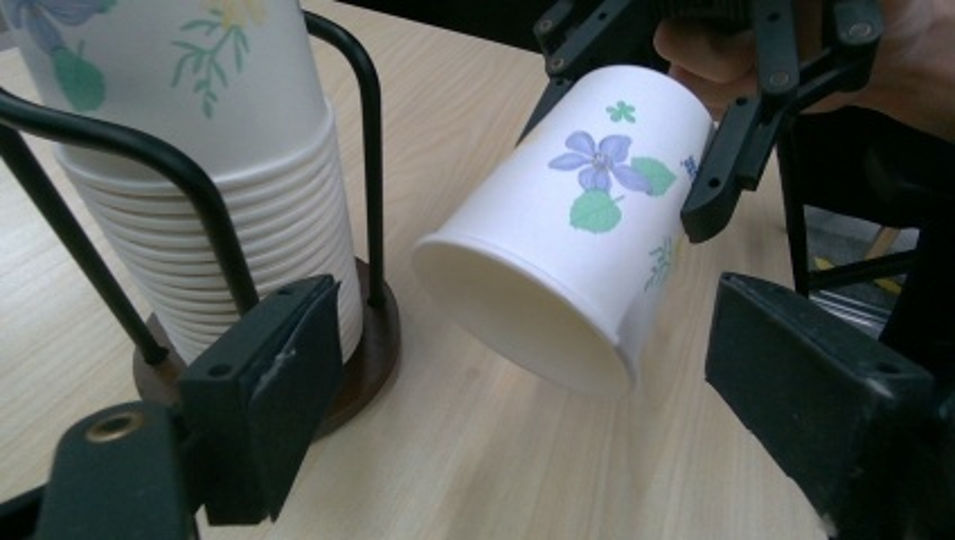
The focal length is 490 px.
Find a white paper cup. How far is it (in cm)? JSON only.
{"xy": [546, 262], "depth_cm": 10.6}
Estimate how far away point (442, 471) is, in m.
0.187
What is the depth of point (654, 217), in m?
0.123
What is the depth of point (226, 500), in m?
0.067
